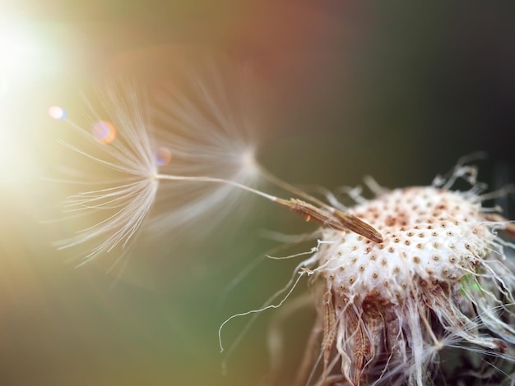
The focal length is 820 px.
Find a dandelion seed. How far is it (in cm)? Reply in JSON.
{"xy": [172, 165], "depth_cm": 4.6}
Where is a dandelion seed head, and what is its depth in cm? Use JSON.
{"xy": [407, 245], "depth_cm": 3.2}
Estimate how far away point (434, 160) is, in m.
0.061
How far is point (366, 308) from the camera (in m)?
0.032
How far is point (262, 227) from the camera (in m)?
0.057
